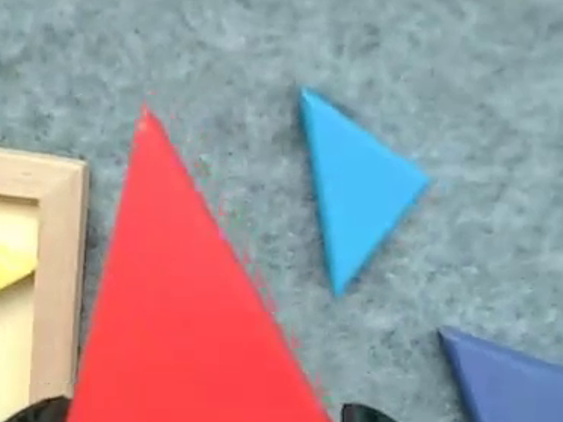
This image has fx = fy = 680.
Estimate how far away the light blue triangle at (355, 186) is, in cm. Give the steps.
Physical size ≈ 2.3 cm
Opposite edges: (318, 192), (425, 175)
Size in the image = sqrt((425 - 318)^2 + (192 - 175)^2) = 108 px
Depth = focal length * physical size / size in the image = 680 * 2.3 / 108 = 14.5 cm
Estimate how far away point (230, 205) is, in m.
0.161
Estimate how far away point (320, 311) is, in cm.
16.8
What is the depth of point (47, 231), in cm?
15.6
